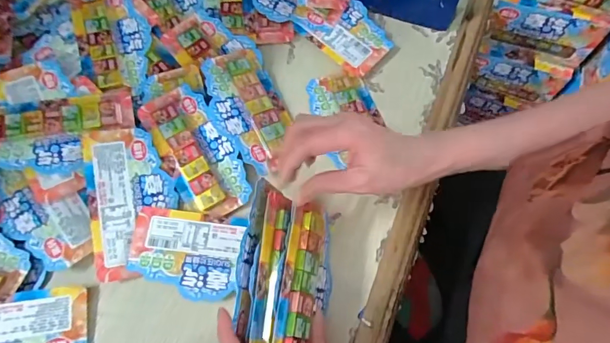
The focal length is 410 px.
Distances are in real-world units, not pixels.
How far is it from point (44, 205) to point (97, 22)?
209 millimetres

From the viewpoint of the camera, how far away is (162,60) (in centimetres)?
46.5

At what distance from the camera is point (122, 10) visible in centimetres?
47.2

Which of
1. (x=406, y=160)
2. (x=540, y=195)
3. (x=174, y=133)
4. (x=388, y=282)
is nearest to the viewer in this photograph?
(x=540, y=195)

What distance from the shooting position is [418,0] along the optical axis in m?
0.474

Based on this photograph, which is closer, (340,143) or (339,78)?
(340,143)

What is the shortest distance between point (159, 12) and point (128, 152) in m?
0.178

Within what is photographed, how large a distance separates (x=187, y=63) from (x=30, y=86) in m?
0.159

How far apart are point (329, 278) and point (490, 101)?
480 millimetres

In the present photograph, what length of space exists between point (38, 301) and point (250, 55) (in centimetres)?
31.8

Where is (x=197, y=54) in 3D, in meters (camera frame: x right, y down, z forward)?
(-0.120, -0.130, 0.458)

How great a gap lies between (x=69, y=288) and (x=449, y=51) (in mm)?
473

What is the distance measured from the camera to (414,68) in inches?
18.84

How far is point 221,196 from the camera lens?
407 millimetres

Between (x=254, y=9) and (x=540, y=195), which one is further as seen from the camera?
(x=254, y=9)

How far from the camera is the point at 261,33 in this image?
1.593 feet

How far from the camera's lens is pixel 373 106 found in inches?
18.15

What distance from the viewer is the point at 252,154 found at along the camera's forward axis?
16.66 inches

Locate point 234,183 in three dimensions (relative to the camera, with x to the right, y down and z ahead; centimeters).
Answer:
(-7.1, 1.2, 41.8)

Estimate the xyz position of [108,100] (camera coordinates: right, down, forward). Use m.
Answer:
(-0.204, -0.074, 0.429)

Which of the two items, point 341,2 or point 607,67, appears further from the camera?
point 607,67

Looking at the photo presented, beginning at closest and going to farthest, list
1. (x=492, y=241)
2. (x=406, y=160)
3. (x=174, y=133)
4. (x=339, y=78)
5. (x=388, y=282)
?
(x=492, y=241) < (x=406, y=160) < (x=388, y=282) < (x=174, y=133) < (x=339, y=78)

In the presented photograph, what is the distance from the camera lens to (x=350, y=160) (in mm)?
334
